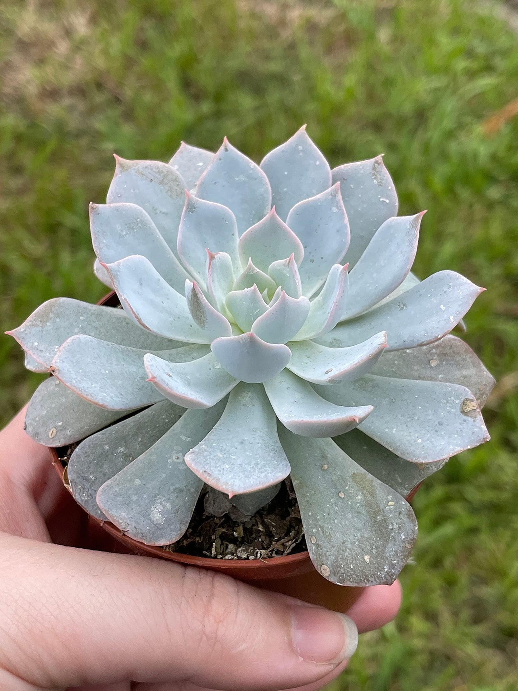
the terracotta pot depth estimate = 209 mm
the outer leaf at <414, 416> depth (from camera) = 209 mm
